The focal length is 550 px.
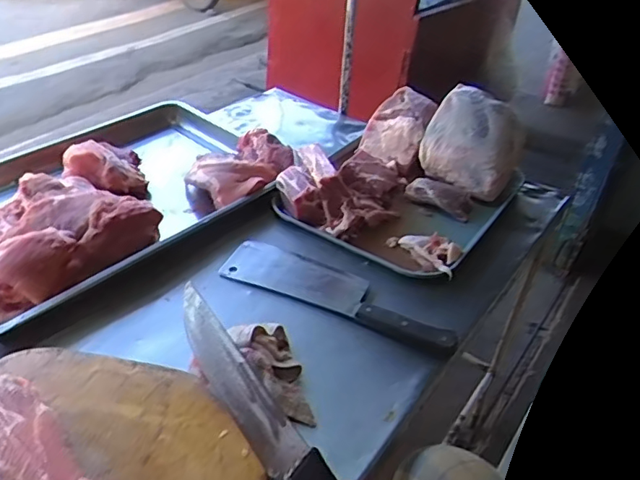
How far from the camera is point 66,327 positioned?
0.779m

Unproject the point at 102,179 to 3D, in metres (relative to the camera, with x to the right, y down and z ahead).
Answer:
(-0.369, -0.103, 0.930)

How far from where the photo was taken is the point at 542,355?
1.693 meters

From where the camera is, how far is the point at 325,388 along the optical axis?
67.5cm

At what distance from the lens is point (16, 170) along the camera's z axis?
968mm

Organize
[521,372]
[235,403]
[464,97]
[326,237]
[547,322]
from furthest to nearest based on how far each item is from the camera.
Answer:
[547,322]
[521,372]
[464,97]
[326,237]
[235,403]

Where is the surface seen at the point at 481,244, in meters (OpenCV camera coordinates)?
(0.267, 0.008, 0.907)

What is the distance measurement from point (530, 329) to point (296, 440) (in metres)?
1.564

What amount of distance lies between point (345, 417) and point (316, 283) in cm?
22.2

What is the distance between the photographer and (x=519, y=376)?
166.9cm

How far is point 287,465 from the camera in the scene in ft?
1.563

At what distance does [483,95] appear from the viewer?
3.469ft

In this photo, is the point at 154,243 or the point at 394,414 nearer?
the point at 394,414

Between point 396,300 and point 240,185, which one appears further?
point 240,185

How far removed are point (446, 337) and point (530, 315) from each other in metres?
1.312

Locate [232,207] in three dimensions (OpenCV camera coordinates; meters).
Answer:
(-0.144, -0.053, 0.907)

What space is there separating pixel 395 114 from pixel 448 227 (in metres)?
0.279

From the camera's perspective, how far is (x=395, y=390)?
687 millimetres

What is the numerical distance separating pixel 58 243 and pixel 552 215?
0.849 metres

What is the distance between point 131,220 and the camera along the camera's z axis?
79.9 centimetres

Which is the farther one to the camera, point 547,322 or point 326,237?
point 547,322

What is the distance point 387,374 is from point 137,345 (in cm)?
32.5

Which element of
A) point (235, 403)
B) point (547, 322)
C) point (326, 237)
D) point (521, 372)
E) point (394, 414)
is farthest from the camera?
point (547, 322)
